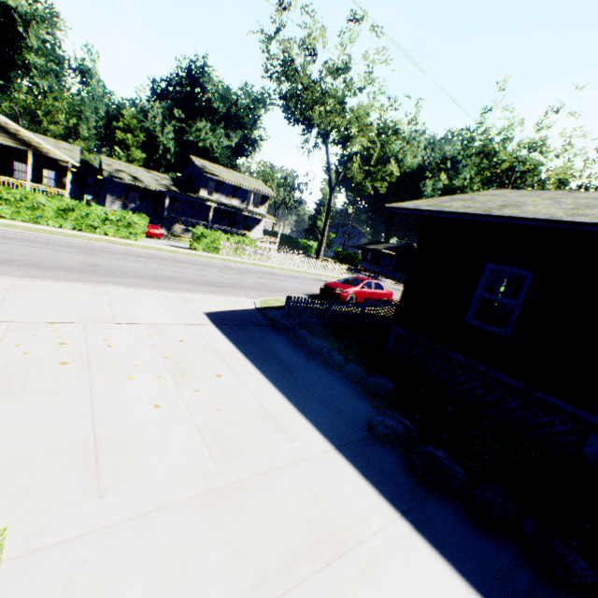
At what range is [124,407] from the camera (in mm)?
4477

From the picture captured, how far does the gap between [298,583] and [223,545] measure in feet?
2.57

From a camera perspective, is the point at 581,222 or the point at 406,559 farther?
the point at 581,222

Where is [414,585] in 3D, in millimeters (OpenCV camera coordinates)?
(1156, 2870, 2996)

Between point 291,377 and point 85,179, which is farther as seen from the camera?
point 85,179

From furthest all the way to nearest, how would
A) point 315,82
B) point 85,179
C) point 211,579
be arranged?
point 85,179
point 315,82
point 211,579

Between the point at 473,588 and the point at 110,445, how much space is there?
4390 mm

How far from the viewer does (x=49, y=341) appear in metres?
5.76

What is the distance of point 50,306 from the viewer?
23.6 ft

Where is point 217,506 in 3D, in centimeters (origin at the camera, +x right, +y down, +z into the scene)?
(-90, 230, 330)

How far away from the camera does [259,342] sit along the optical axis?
27.3 feet

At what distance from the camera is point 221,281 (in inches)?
590

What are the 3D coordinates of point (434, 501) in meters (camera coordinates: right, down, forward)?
(1.88, 2.81, 4.15)

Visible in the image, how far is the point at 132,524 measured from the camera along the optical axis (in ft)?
9.55

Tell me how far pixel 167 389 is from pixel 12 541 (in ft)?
8.82

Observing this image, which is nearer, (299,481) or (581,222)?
(299,481)

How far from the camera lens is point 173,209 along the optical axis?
37812 millimetres

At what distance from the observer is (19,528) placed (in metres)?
2.65

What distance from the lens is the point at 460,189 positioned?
68062 millimetres

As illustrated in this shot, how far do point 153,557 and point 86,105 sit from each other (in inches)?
3818

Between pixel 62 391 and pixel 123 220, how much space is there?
18.9 meters

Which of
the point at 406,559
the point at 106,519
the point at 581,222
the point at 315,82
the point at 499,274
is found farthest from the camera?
the point at 315,82

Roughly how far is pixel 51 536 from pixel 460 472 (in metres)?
4.88
